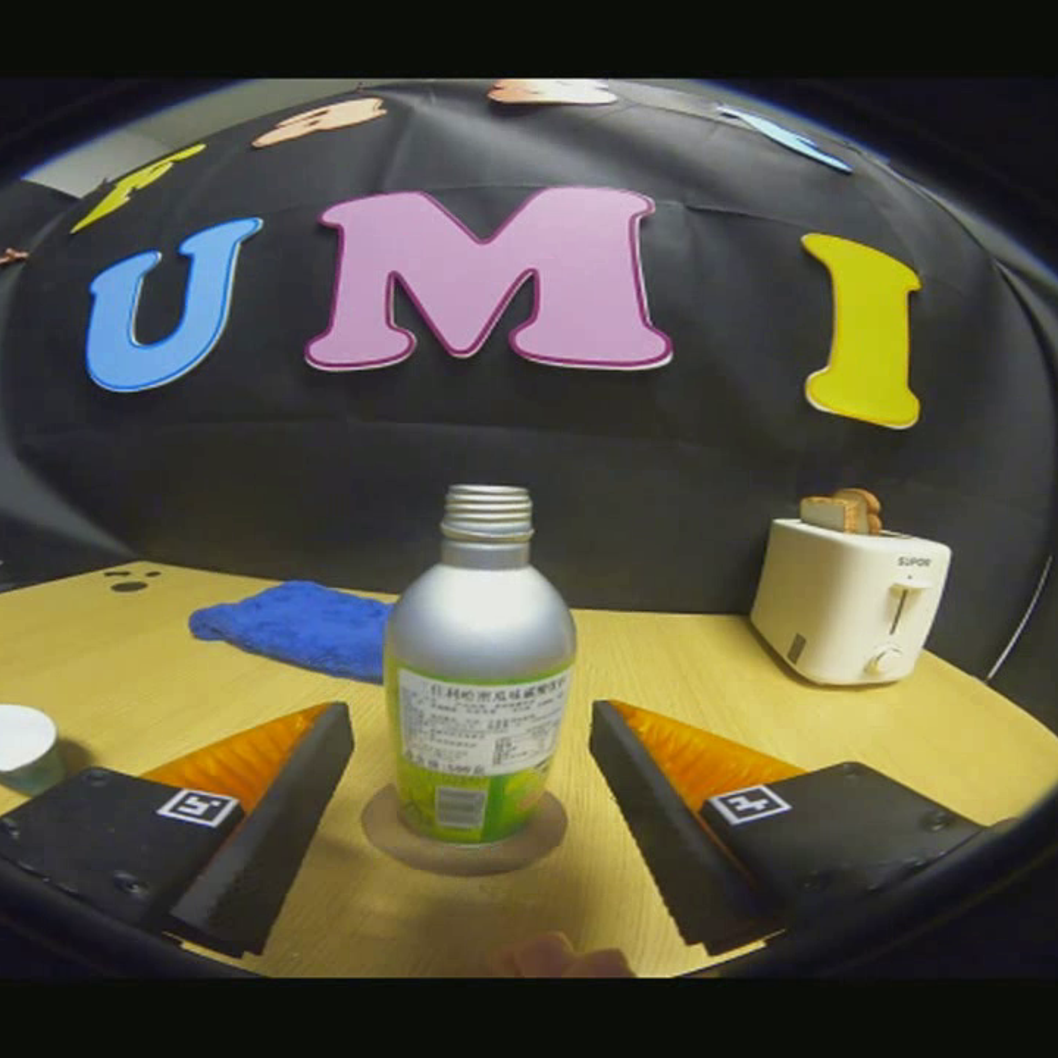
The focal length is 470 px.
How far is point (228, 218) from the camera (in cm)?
40.0
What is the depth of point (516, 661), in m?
0.131
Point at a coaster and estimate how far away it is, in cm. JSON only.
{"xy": [468, 858], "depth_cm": 17.0}
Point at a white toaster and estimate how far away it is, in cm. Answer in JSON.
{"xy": [847, 597], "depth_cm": 28.8}
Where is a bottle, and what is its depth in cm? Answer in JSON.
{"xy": [479, 669], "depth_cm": 13.1}
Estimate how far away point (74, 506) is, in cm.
51.5
